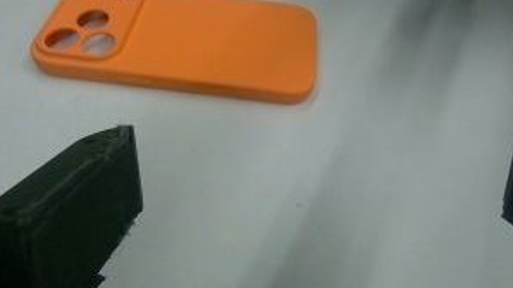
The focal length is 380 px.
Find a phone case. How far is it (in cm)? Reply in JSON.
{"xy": [183, 38], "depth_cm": 21.1}
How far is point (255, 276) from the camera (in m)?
0.156
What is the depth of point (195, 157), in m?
0.183
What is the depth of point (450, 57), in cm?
25.1
